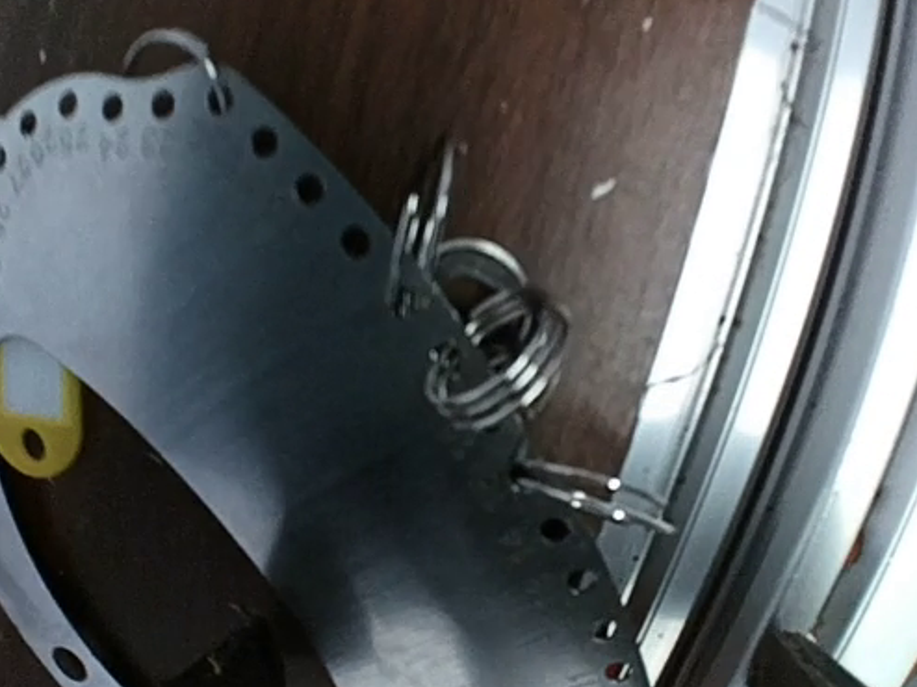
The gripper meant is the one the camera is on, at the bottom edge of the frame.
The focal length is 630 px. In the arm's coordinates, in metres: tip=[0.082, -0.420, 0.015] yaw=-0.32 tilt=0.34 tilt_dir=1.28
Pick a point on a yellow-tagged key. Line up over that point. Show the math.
Yellow-tagged key: at (34, 396)
Where the gripper would land: (517, 669)
Error right in the picture: about -0.086 m
Error up in the picture: about 0.045 m
Picture right, in the arm's axes = (cos(yaw), sin(yaw)) = (cos(-0.32), sin(-0.32)) = (0.949, -0.315)
Picture up, in the arm's axes = (-sin(yaw), cos(yaw)) = (0.315, 0.949)
Move = error right * picture right + error up * picture up = -0.086 * (0.949, -0.315) + 0.045 * (0.315, 0.949) = (-0.067, 0.070) m
Goal = tip + move = (0.082, -0.420) + (-0.067, 0.070) = (0.015, -0.350) m
Length of the move = sqrt((-0.067)^2 + 0.070^2) = 0.097 m
Lined up before moving (within 0.02 m)? 0.097 >= 0.02, so no
